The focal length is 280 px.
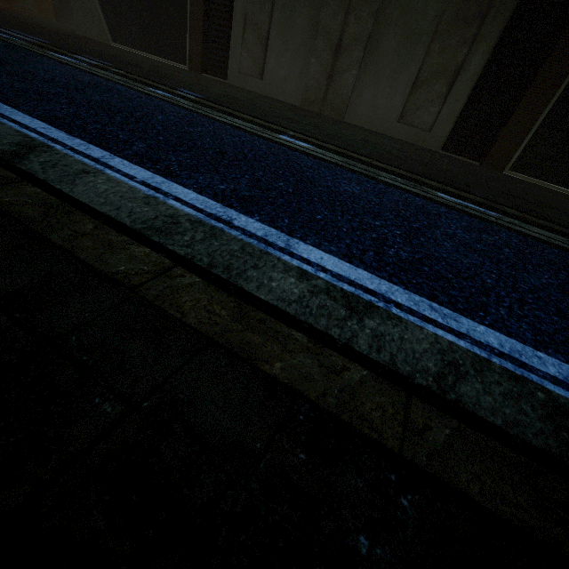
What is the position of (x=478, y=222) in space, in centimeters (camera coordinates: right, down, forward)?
(242, -77, 354)

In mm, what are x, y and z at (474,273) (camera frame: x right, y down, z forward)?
(1544, -90, 2314)

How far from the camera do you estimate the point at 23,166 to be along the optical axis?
6.70 ft

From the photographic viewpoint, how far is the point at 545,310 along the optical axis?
208 centimetres

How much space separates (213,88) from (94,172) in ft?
24.5

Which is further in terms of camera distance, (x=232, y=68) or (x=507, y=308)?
(x=232, y=68)

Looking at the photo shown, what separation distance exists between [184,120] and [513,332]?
4706 mm

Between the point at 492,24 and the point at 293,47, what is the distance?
5305mm

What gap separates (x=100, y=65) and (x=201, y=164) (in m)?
6.42

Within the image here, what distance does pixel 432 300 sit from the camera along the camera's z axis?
6.03ft

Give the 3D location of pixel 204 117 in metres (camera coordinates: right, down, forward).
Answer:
(-1.34, -2.77, 4.73)

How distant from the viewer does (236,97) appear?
24.7ft

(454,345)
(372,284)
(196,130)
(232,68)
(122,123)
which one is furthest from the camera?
(232,68)

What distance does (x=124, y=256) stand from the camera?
1440 millimetres

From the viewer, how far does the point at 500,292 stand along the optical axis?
2.15 m

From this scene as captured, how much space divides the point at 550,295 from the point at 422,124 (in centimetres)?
787

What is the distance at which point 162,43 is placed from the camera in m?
10.9

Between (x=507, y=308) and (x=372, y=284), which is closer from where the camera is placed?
(x=372, y=284)

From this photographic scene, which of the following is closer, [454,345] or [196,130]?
[454,345]

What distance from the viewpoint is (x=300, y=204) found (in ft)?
8.65

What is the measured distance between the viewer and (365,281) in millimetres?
1829

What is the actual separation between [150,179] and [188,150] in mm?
1026

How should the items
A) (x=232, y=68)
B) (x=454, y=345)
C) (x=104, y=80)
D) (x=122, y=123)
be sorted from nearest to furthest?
(x=454, y=345)
(x=122, y=123)
(x=104, y=80)
(x=232, y=68)
